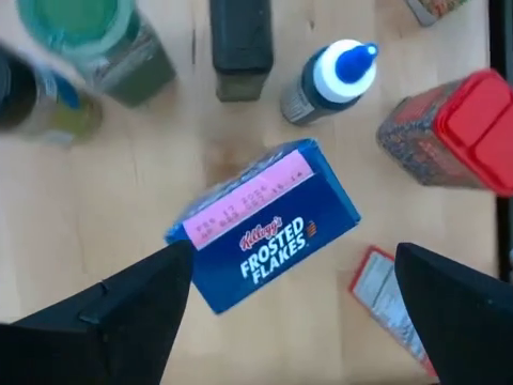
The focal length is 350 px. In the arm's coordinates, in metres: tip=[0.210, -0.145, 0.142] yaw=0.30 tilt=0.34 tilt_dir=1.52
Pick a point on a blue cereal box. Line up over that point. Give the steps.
Blue cereal box: at (268, 217)
Going straight down, the gripper lands at: (278, 242)
Offset right in the picture ≈ -0.004 m
Offset up in the picture ≈ 0.011 m
Picture right, in the arm's axes = (cos(yaw), sin(yaw)) = (cos(0.30), sin(0.30)) = (0.955, 0.296)
Picture up, in the arm's axes = (-sin(yaw), cos(yaw)) = (-0.296, 0.955)
Move = offset right * picture right + offset up * picture up = -0.004 * (0.955, 0.296) + 0.011 * (-0.296, 0.955) = (-0.007, 0.009) m
New position = tip + move = (0.210, -0.145) + (-0.007, 0.009) = (0.203, -0.136) m
Distance to move = sqrt((-0.007)^2 + 0.009^2) = 0.011 m
Lined up to begin with (within 0.02 m)? 0.011 < 0.02, so yes
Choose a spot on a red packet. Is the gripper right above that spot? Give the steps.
Red packet: at (375, 290)
Going straight down, the gripper lands at: (278, 242)
Offset right in the picture ≈ 0.083 m
Offset up in the picture ≈ -0.050 m
Picture right, in the arm's axes = (cos(yaw), sin(yaw)) = (cos(0.30), sin(0.30)) = (0.955, 0.296)
Picture up, in the arm's axes = (-sin(yaw), cos(yaw)) = (-0.296, 0.955)
Move = offset right * picture right + offset up * picture up = 0.083 * (0.955, 0.296) + (-0.050) * (-0.296, 0.955) = (0.094, -0.023) m
New position = tip + move = (0.210, -0.145) + (0.094, -0.023) = (0.304, -0.168) m
Distance to move = sqrt(0.094^2 + (-0.023)^2) = 0.097 m
Lined up (within 0.02 m)? 0.097 >= 0.02, so no
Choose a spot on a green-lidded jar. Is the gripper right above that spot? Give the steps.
Green-lidded jar: at (94, 31)
Going straight down, the gripper lands at: (278, 242)
Offset right in the picture ≈ -0.073 m
Offset up in the picture ≈ 0.085 m
Picture right, in the arm's axes = (cos(yaw), sin(yaw)) = (cos(0.30), sin(0.30)) = (0.955, 0.296)
Picture up, in the arm's axes = (-sin(yaw), cos(yaw)) = (-0.296, 0.955)
Move = offset right * picture right + offset up * picture up = -0.073 * (0.955, 0.296) + 0.085 * (-0.296, 0.955) = (-0.095, 0.060) m
New position = tip + move = (0.210, -0.145) + (-0.095, 0.060) = (0.115, -0.085) m
Distance to move = sqrt((-0.095)^2 + 0.060^2) = 0.112 m
Lined up (within 0.02 m)? 0.112 >= 0.02, so no
